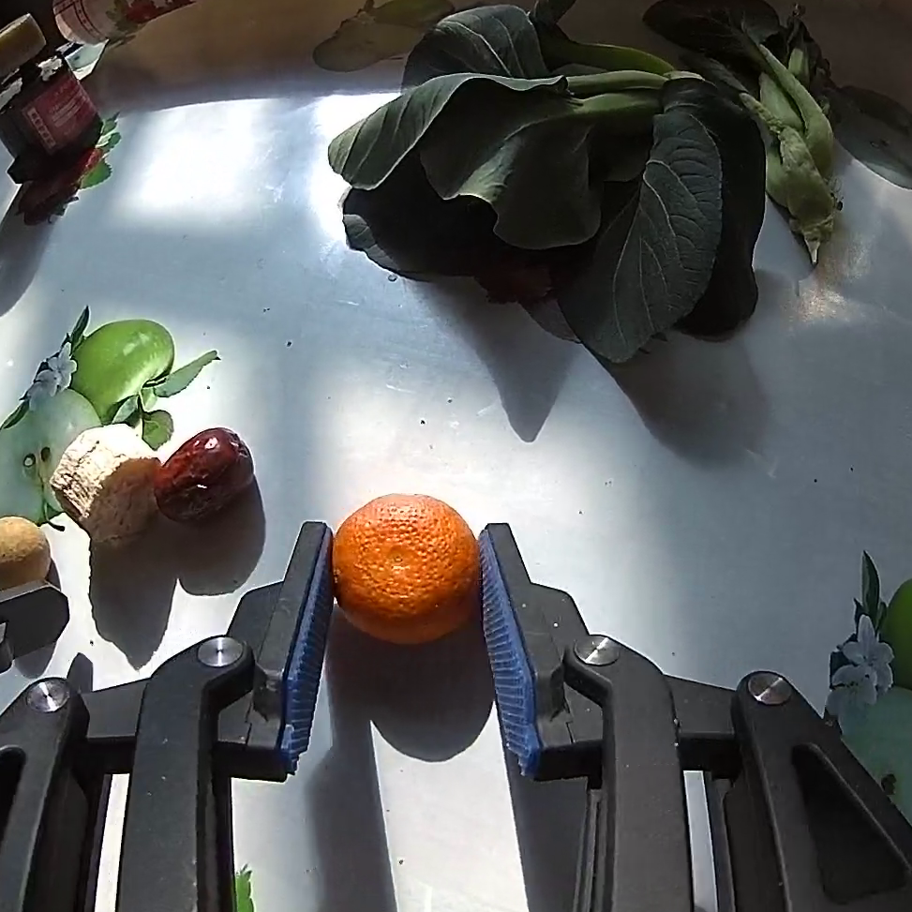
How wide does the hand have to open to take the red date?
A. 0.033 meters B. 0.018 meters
B

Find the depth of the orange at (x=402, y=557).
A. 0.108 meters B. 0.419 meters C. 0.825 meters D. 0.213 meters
A

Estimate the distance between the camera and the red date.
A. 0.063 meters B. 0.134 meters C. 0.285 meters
B

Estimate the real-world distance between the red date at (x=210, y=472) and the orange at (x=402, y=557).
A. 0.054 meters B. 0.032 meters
A

